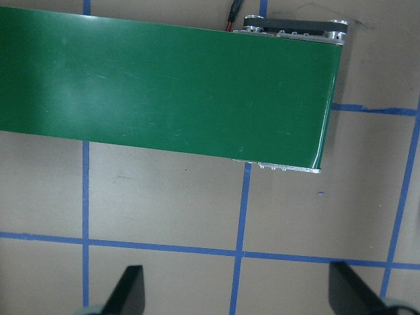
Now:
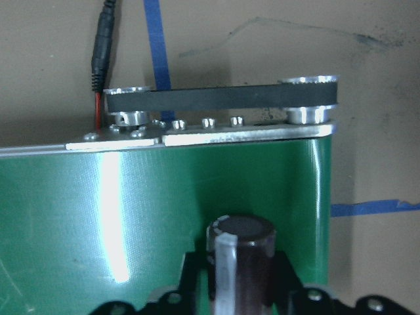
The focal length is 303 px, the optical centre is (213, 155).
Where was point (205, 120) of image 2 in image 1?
[293, 31]
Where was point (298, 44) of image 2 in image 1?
[328, 19]
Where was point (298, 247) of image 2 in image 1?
[321, 92]
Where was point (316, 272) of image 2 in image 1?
[326, 105]
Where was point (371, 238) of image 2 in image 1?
[346, 124]
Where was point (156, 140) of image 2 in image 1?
[273, 35]
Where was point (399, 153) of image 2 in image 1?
[366, 81]
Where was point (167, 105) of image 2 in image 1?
[276, 25]
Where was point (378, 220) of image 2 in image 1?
[351, 115]
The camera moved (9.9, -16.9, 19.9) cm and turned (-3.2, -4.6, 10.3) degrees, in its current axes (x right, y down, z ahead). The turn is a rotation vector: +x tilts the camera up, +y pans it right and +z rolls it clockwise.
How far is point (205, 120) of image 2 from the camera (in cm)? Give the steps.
Same point in image 1: (293, 31)
Lens distortion: small
Corrected for the turn = (293, 31) rotated by (3.2, 4.6, -10.3) degrees = (296, -8)
Disparity in y = -8 − 120 = -128 px
Pixels from centre = -8 − 155 = -163 px
Depth = (focal length × move down − pixels from centre × move ahead) ÷ disparity = (303 × (-16.9) − (-163) × 19.9) ÷ (-128) = (-5120.7 − (-3243.7)) ÷ (-128) = -1877 ÷ (-128) = 14.7 cm
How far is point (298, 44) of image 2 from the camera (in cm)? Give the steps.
Same point in image 1: (328, 19)
Lens distortion: small
Corrected for the turn = (328, 19) rotated by (3.2, 4.6, -10.3) degrees = (331, -29)
Disparity in y = -29 − 44 = -73 px
Pixels from centre = -29 − 155 = -184 px
Depth = (focal length × move down − pixels from centre × move ahead) ÷ disparity = (303 × (-16.9) − (-184) × 19.9) ÷ (-73) = (-5120.7 − (-3661.6)) ÷ (-73) = -1459.1 ÷ (-73) = 20.0 cm
